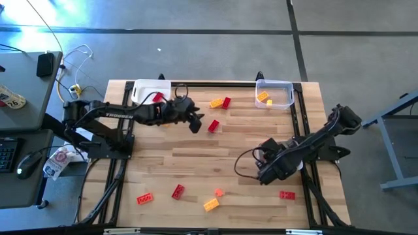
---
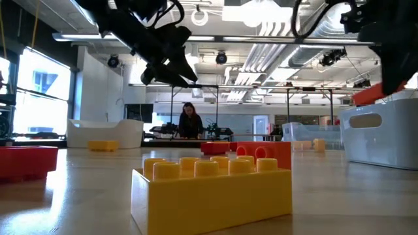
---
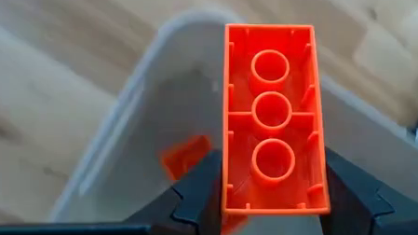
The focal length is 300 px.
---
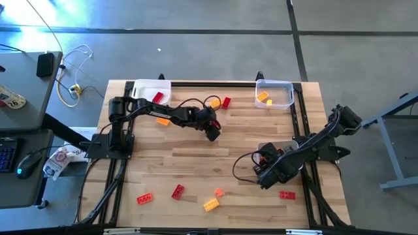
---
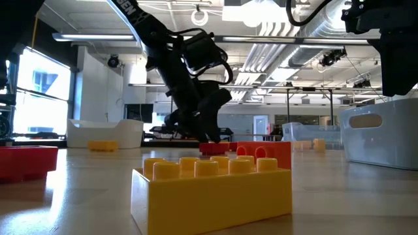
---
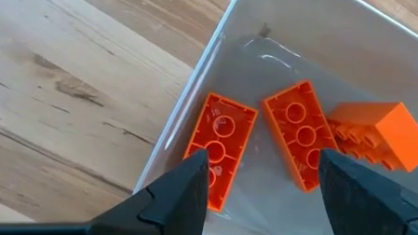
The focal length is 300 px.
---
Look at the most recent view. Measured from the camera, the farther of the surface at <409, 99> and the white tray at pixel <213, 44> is the surface at <409, 99>.
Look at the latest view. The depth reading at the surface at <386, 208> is 6 centimeters.
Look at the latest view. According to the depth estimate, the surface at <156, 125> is 20 centimeters from the camera.
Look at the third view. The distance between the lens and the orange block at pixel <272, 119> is 10 centimeters.
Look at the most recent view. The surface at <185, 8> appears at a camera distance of 20 centimeters.
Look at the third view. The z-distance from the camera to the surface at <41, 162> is 19 centimeters.
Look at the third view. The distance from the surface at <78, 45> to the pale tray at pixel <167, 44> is 9 centimeters.
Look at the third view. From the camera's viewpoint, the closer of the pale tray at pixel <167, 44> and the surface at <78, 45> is the pale tray at pixel <167, 44>.
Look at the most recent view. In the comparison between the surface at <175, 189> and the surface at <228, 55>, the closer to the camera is the surface at <175, 189>.
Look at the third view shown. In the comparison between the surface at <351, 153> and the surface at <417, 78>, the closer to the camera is the surface at <351, 153>.
